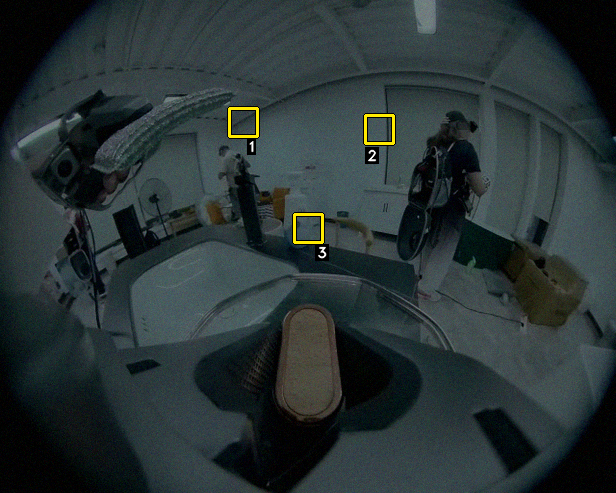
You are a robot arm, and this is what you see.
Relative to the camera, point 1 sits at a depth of 2.9 m.
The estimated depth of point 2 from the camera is 1.8 m.
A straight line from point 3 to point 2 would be 2.7 m long.
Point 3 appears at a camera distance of 0.3 m.
